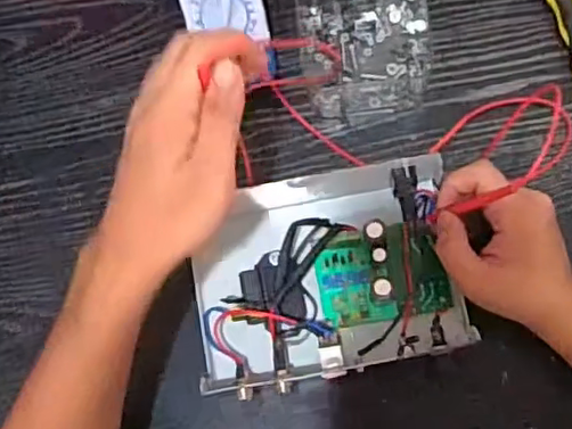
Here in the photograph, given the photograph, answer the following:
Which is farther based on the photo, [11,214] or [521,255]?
[11,214]

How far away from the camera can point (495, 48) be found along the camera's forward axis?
0.58 meters

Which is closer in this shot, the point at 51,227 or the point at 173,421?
the point at 173,421

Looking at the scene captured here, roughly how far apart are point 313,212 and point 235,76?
0.668ft

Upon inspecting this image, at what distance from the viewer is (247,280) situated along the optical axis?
51.9cm

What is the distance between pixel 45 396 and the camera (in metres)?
0.39

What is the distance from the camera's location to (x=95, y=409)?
1.312 feet

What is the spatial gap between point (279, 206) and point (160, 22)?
0.22m

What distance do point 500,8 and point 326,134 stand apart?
0.608ft

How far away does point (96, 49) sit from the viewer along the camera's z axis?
64.8 centimetres

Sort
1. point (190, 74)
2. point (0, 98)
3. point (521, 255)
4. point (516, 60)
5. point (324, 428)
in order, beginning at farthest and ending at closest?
point (0, 98)
point (516, 60)
point (324, 428)
point (521, 255)
point (190, 74)

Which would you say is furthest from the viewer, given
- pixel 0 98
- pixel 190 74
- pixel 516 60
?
pixel 0 98

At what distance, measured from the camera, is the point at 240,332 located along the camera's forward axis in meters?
0.53

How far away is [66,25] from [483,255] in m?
0.44

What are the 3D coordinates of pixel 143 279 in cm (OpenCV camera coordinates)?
(-7.8, 3.6, 37.2)

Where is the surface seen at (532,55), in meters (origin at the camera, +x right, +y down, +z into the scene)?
(0.208, -0.133, 0.568)

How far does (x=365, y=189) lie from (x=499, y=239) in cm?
13.6

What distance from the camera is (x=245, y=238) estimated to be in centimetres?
55.1

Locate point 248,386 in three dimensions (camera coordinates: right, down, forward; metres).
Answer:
(-0.028, 0.129, 0.495)

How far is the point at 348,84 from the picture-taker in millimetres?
577

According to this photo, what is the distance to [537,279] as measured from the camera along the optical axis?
459 mm

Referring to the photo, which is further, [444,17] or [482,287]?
[444,17]
